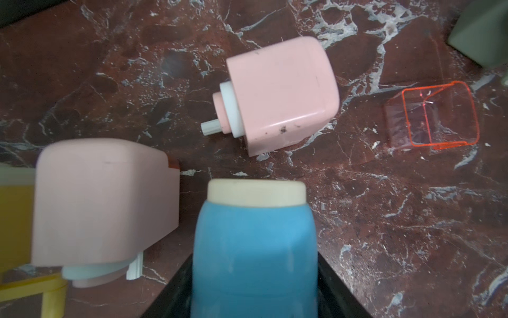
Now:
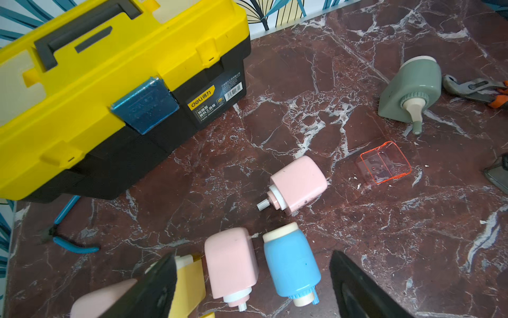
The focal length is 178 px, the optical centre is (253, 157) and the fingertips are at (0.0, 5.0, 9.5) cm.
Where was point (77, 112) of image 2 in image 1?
out of view
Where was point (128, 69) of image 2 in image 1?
out of view
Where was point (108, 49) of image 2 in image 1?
out of view
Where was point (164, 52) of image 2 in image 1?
out of view
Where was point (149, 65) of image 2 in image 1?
out of view
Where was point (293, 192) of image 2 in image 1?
[263, 104]
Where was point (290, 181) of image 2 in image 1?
[265, 80]
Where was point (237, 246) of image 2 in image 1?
[105, 174]
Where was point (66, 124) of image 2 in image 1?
out of view
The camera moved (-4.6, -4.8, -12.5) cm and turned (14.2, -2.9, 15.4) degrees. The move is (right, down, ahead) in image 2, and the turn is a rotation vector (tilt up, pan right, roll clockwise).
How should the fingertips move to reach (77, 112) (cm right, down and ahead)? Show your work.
Same point in image 1: out of view, so can't triangulate
Estimated depth ~ 19.3 cm
Right of the camera ~ -19.1 cm
Down from the camera ~ -4.6 cm
From the fingertips = (right, down, depth) - fingertips = (-19.1, -4.6, 19.3) - (0.0, 5.0, 9.5) = (-19.1, -9.6, 9.8) cm
Would the fingertips close on that exact spot? no
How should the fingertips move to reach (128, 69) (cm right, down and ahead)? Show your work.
Same point in image 1: out of view, so can't triangulate
Estimated depth ~ 20.0 cm
Right of the camera ~ -14.1 cm
Down from the camera ~ -9.2 cm
From the fingertips = (right, down, depth) - fingertips = (-14.1, -9.2, 20.0) - (0.0, 5.0, 9.5) = (-14.1, -14.2, 10.5) cm
Would the fingertips close on that exact spot? no
